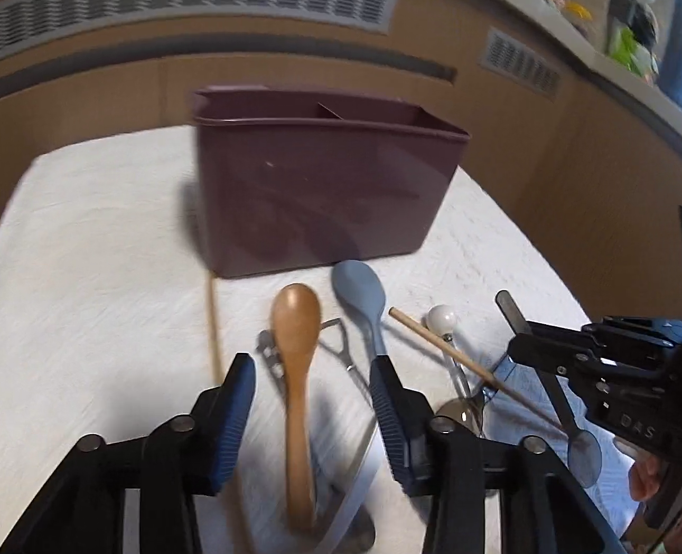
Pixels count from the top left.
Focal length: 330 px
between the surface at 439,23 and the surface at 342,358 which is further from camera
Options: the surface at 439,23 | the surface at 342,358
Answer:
the surface at 439,23
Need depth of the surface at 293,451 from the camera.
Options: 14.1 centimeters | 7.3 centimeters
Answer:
14.1 centimeters
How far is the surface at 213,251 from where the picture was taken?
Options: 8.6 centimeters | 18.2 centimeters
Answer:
18.2 centimeters
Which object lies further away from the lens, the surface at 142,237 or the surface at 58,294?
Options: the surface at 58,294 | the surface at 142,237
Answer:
the surface at 142,237
